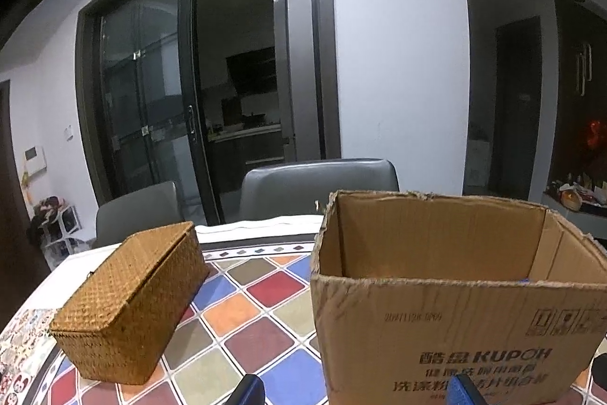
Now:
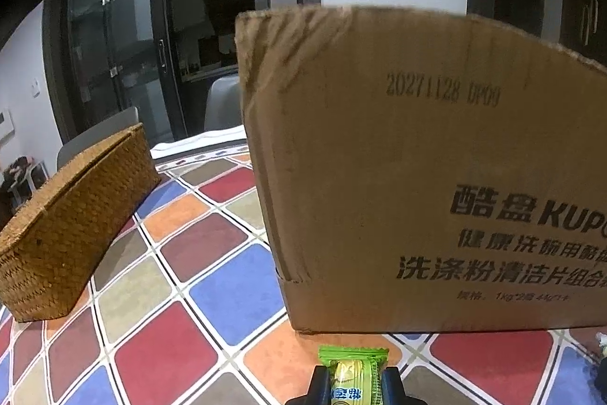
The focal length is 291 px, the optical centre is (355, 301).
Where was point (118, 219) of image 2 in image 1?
[179, 308]
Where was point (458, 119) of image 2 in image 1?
[420, 328]
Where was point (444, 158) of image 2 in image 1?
[414, 343]
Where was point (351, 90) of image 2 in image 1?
[368, 320]
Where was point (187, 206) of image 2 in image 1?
[240, 306]
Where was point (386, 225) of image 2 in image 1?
[386, 369]
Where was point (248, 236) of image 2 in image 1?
[294, 341]
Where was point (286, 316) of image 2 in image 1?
[327, 404]
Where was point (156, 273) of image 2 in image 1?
[225, 363]
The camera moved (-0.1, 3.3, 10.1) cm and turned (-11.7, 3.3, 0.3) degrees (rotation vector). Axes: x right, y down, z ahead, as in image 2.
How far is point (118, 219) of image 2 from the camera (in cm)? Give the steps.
In image 1: (179, 308)
Lens distortion: too large to triangulate
Depth by eye: about 23.5 cm
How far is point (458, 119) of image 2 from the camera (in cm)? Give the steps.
In image 1: (420, 328)
Lens distortion: too large to triangulate
Depth by eye: about 6.7 cm
